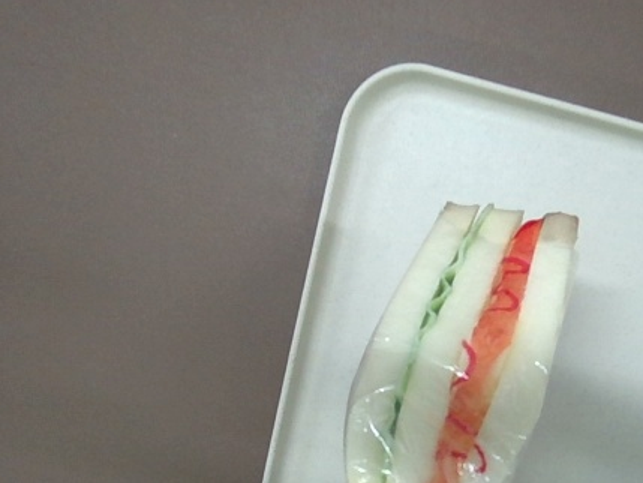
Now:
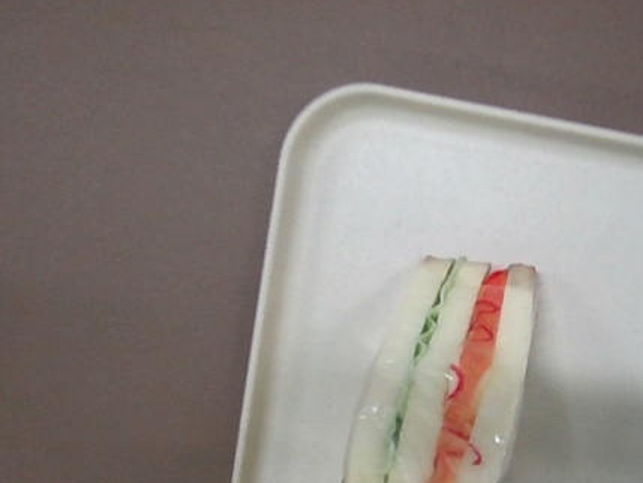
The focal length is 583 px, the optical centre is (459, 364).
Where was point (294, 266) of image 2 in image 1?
[344, 216]
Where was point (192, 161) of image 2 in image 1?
[260, 119]
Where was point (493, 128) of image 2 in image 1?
[522, 108]
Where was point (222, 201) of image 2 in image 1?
[284, 156]
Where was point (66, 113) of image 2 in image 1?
[152, 70]
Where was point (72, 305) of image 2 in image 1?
[147, 239]
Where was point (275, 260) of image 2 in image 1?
[328, 210]
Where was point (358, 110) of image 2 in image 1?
[408, 85]
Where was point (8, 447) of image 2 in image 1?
[83, 361]
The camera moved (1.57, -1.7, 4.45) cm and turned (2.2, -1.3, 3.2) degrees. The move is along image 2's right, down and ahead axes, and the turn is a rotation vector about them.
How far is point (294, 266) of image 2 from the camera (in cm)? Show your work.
Same point in image 1: (344, 216)
Lens distortion: small
With the camera's turn undone = (344, 216) rotated by (-2.2, 1.3, -3.2) degrees = (351, 246)
Parallax in x = 351 - 294 = 57 px
Pixels from centre = 351 - 459 = -108 px
Depth = (focal length * move right - pixels from centre * move ahead) / parallax = (583 * 1.57 - (-108) * 4.45) / 57 = (915.31 - (-480.6)) / 57 = 1395.91 / 57 = 24.5 cm
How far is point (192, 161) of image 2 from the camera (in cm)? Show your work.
Same point in image 1: (260, 119)
Lens distortion: small
With the camera's turn undone = (260, 119) rotated by (-2.2, 1.3, -3.2) degrees = (265, 157)
Parallax in x = 265 - 192 = 73 px
Pixels from centre = 265 - 459 = -194 px
Depth = (focal length * move right - pixels from centre * move ahead) / parallax = (583 * 1.57 - (-194) * 4.45) / 73 = (915.31 - (-863.3)) / 73 = 1778.61 / 73 = 24.4 cm
